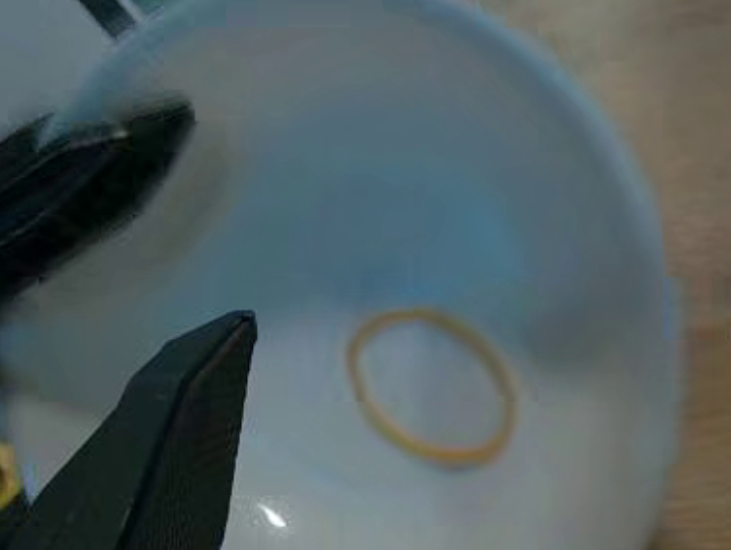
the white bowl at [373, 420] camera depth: 0.180 metres
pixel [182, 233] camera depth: 0.180 metres
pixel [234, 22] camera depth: 0.143 metres
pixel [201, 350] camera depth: 0.095 metres
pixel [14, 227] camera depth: 0.164 metres
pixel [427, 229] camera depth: 0.168 metres
